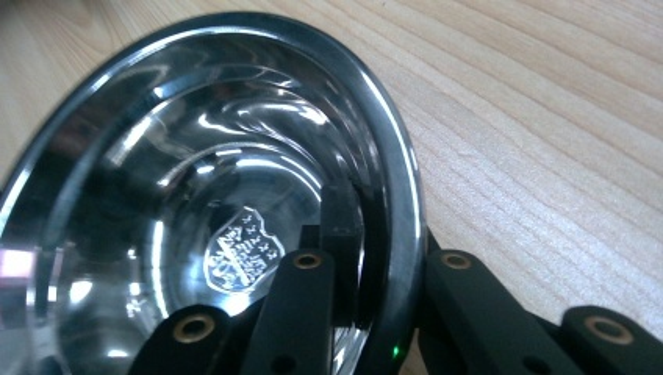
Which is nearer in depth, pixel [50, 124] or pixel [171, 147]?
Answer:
pixel [50, 124]
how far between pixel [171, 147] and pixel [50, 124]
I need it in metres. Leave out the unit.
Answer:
0.036
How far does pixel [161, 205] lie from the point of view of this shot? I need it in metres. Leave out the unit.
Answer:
0.133
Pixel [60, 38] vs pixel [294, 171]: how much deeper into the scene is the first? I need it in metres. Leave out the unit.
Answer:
0.103
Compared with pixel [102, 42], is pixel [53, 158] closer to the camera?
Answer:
Yep.
